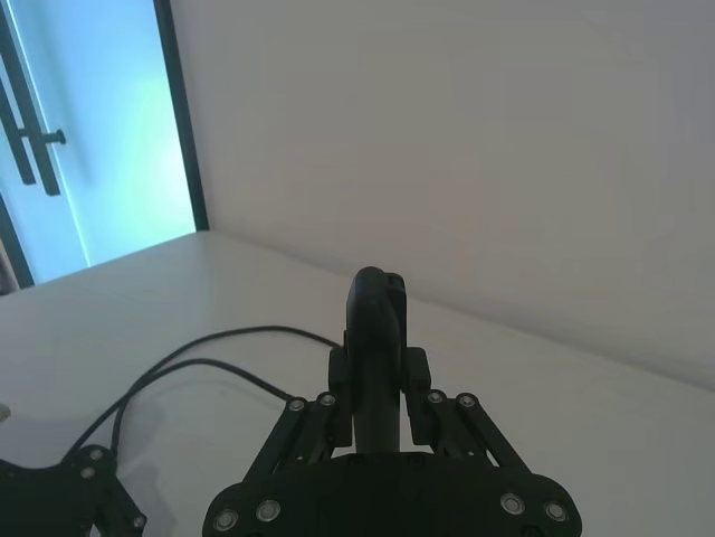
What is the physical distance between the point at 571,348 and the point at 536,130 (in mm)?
226

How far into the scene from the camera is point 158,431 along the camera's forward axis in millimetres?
370

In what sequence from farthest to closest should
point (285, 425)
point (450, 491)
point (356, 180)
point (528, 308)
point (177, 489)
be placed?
1. point (356, 180)
2. point (528, 308)
3. point (177, 489)
4. point (285, 425)
5. point (450, 491)

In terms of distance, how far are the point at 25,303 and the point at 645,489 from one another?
684 mm

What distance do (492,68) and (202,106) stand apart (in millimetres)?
468

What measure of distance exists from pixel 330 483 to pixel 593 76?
1.311 feet

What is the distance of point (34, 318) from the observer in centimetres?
52.4

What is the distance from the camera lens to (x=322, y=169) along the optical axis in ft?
1.954

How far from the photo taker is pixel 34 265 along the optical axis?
4.595ft

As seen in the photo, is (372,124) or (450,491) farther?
(372,124)

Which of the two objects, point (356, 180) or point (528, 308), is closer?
point (528, 308)

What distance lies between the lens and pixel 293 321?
51.1 centimetres

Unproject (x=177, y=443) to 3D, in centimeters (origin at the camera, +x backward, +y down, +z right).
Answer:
(-35.9, 14.4, -15.0)

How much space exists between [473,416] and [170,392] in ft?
1.146

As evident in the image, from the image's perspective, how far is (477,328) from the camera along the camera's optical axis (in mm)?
493

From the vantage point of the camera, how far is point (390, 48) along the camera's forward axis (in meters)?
0.470

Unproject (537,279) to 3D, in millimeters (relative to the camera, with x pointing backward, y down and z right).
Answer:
(-475, 11, 193)

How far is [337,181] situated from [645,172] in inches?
13.76

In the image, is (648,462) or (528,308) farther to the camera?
(528,308)

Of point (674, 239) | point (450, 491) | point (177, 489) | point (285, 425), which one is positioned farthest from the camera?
point (674, 239)

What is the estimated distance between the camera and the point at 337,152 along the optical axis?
1.866 feet

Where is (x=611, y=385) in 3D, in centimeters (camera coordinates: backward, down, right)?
(-40.5, 10.9, 23.4)

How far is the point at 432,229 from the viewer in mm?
531
